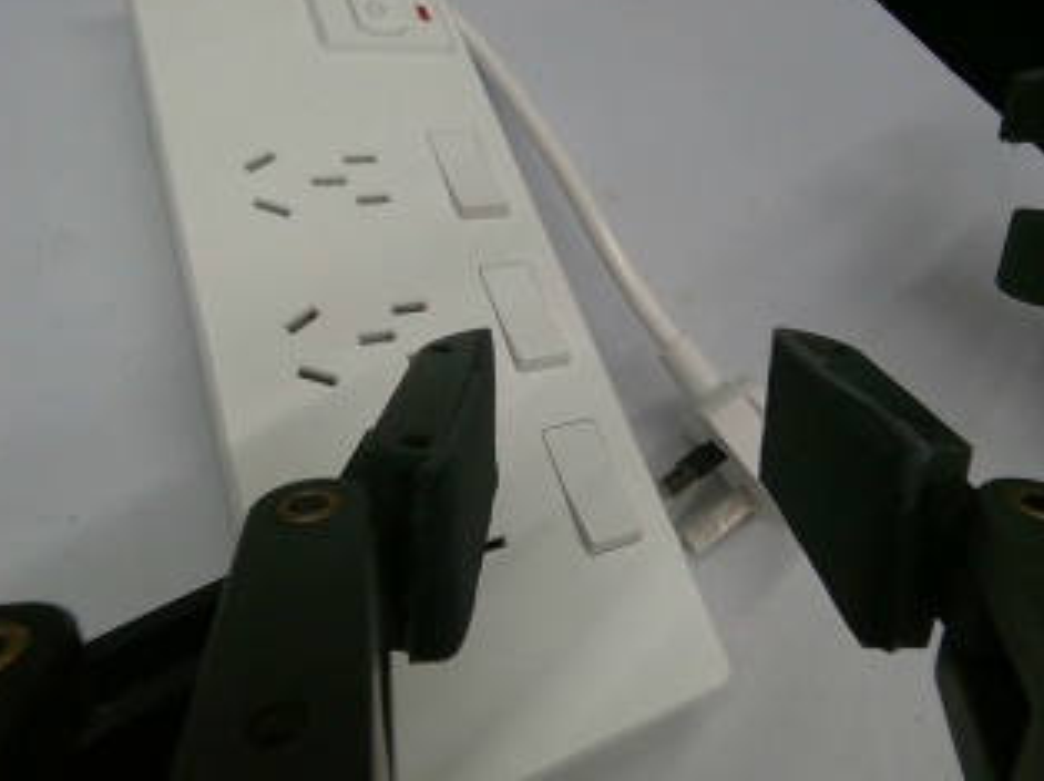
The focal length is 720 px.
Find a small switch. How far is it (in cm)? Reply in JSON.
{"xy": [600, 503], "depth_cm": 15.6}
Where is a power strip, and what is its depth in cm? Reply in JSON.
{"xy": [360, 227], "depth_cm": 16.9}
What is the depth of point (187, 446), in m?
0.158
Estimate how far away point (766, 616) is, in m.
0.189
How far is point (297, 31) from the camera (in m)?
0.189
